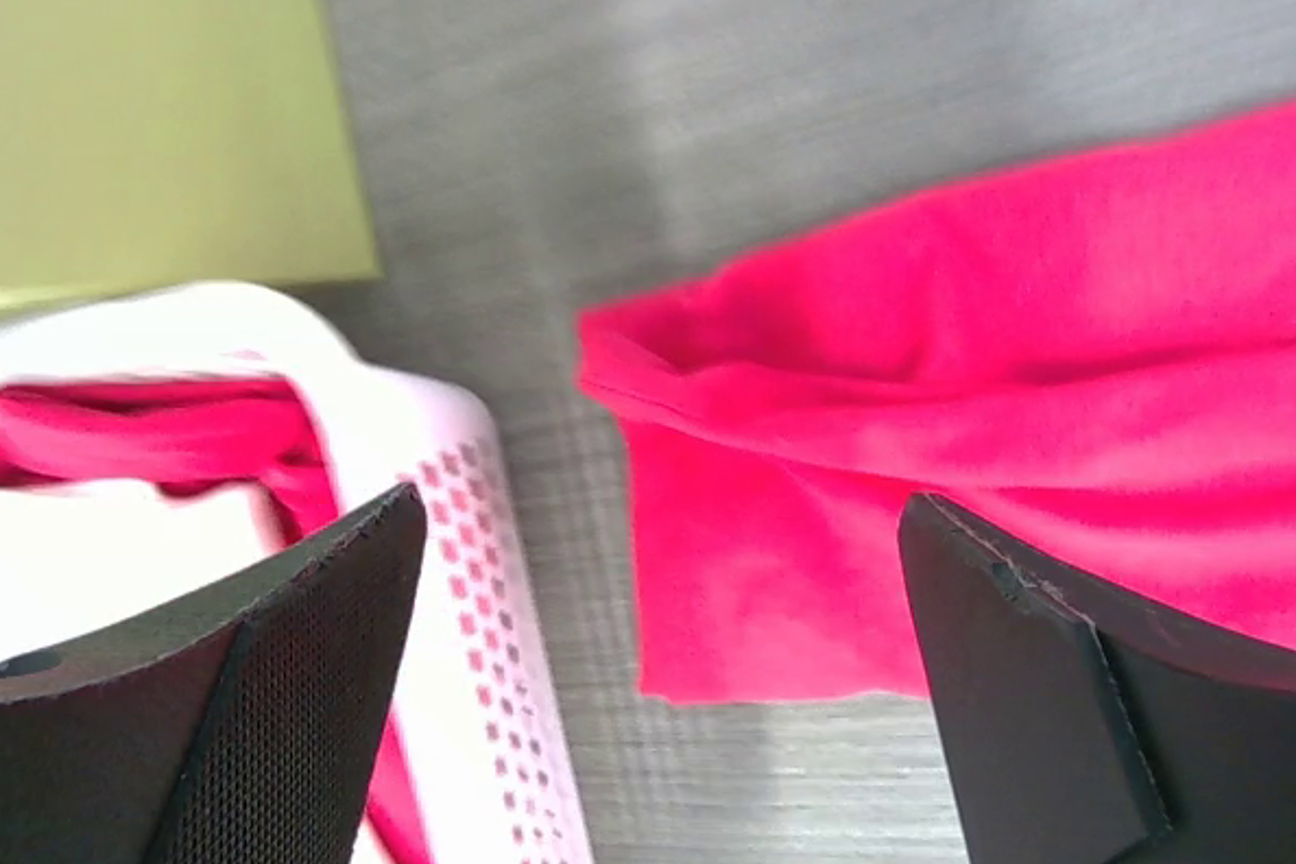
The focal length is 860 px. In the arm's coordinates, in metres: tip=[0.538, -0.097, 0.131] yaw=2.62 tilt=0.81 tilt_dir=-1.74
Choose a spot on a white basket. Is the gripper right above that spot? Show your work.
White basket: pixel (409, 426)
Where the gripper would land: (778, 433)
Error right in the picture ≈ -0.090 m
Error up in the picture ≈ 0.002 m
Picture right, in the arm's axes = (cos(yaw), sin(yaw)) = (cos(2.62), sin(2.62)) = (-0.867, 0.498)
Picture up, in the arm's axes = (-sin(yaw), cos(yaw)) = (-0.498, -0.867)
Move = error right * picture right + error up * picture up = -0.090 * (-0.867, 0.498) + 0.002 * (-0.498, -0.867) = (0.077, -0.047) m
Goal = tip + move = (0.538, -0.097) + (0.077, -0.047) = (0.615, -0.144) m
Length of the move = sqrt(0.077^2 + (-0.047)^2) = 0.090 m
Lined up (within 0.02 m)? 0.090 >= 0.02, so no
